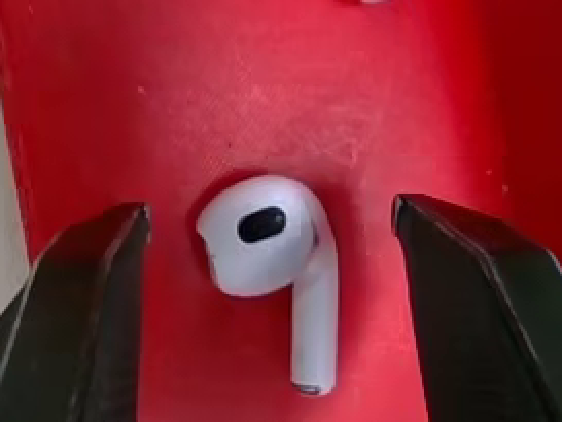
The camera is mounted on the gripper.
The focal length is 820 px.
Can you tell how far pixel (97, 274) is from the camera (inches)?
3.0 inches, roughly.
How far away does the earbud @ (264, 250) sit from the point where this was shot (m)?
Close to 0.122 metres.
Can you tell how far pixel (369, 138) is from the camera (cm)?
Somewhere near 13.3 centimetres.
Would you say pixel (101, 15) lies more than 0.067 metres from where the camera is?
Yes.
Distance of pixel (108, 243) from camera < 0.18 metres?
Yes.
